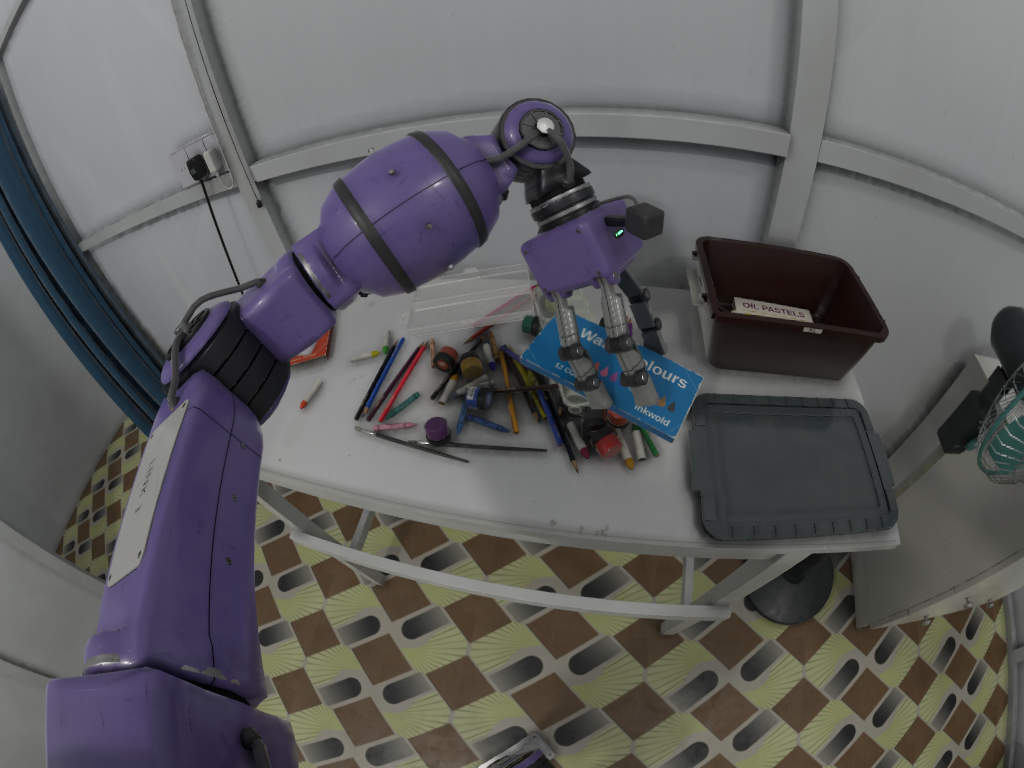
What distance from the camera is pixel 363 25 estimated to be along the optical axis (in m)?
0.465

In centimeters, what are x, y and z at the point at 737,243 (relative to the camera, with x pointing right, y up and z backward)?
(37.1, 23.1, -59.0)

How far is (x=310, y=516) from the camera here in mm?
1426

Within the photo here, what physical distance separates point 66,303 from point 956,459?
3.020 metres

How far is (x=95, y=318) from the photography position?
106.5 cm

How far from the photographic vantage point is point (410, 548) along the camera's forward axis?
131.6 centimetres

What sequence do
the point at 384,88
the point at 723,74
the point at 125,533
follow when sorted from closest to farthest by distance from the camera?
the point at 125,533
the point at 723,74
the point at 384,88

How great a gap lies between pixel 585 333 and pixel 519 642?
1031 mm

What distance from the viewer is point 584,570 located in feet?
3.953

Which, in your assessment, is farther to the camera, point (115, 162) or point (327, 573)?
point (327, 573)

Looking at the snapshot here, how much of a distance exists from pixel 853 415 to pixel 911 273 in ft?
1.361

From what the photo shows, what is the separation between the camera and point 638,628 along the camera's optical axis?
3.468ft

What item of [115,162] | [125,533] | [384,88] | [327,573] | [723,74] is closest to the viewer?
[125,533]

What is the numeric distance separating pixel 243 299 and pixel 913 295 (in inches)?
44.31

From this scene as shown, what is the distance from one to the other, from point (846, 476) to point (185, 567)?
0.664 meters

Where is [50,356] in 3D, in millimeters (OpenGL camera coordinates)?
(-2731, 163, -1360)

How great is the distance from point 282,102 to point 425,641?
4.727 ft

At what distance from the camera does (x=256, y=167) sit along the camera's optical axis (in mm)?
655

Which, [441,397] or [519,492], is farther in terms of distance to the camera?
[441,397]

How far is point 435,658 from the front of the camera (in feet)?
3.488

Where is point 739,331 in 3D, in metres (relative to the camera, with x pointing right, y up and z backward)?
(0.308, 0.071, -0.505)

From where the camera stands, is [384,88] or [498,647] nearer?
[384,88]

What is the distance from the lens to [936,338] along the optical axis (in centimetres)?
62.3
